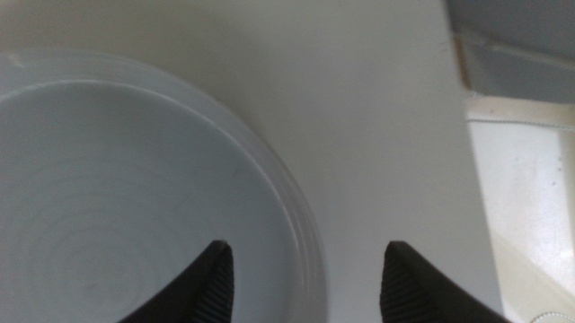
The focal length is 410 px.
How far away does the blue-grey bowl @ [107, 206] sit from the point where this was shot? Answer in centimetres. Round it.

17 cm

How far from the camera would you say the spot at [161, 131] is? Answer in centimetres. Round it.

16 cm

Report the depth value at the spot at [10, 156]. Answer in centimetres. Round it.

17 cm

At what distance from the camera does the spot at [338, 31] appear? Answer in centimetres. Round it.

16 cm

How far does the spot at [73, 202] lie from the point of view of this shot? Answer in centimetres. Round it.

17 cm

what's the real distance the spot at [161, 131] to the blue-grey bowl @ [107, 206]
Answer in centimetres. Round it.

4 cm

